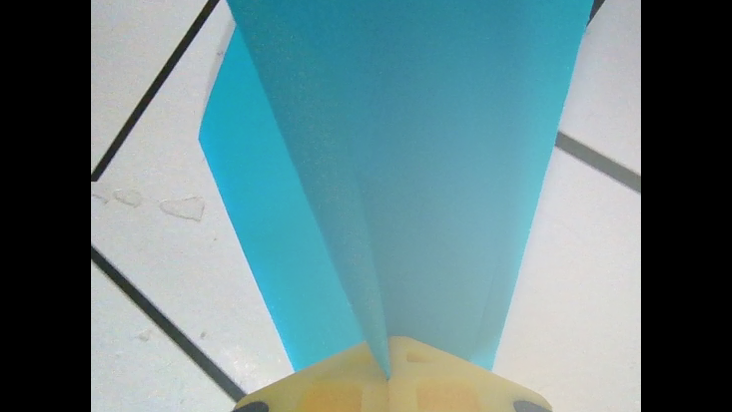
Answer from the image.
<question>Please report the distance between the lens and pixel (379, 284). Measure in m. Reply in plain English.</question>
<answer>Measured from the camera, pixel (379, 284) is 0.100 m away.</answer>
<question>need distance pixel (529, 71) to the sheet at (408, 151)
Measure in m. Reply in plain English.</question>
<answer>Measured point to point, pixel (529, 71) and the sheet at (408, 151) are 0.035 m apart.</answer>
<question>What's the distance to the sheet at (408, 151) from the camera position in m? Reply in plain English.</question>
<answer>From the lens, the sheet at (408, 151) is about 0.101 m away.</answer>
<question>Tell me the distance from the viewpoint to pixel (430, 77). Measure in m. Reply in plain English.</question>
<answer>The camera is separated from pixel (430, 77) by 0.101 m.</answer>
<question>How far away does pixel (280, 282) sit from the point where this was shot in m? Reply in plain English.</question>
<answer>The image puts pixel (280, 282) at a depth of 0.105 m.</answer>
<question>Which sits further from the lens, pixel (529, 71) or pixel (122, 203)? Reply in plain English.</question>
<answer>Ranking pixel (122, 203) and pixel (529, 71) by depth, the farther comes out as pixel (122, 203).</answer>
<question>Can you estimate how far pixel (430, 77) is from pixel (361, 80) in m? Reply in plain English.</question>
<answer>From pixel (361, 80) to pixel (430, 77) it is 0.019 m.</answer>
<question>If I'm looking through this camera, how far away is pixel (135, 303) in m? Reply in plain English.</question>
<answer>In this image, the depth of pixel (135, 303) is roughly 0.116 m.</answer>
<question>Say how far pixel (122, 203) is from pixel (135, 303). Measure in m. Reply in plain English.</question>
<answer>Measured in 3D, the distance from pixel (122, 203) to pixel (135, 303) is 0.031 m.</answer>
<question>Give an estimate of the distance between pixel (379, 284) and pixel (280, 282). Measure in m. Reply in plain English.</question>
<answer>The real-world distance between pixel (379, 284) and pixel (280, 282) is approximately 0.027 m.</answer>
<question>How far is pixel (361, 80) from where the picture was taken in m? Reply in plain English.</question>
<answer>The distance between the lens and pixel (361, 80) is 0.106 m.</answer>
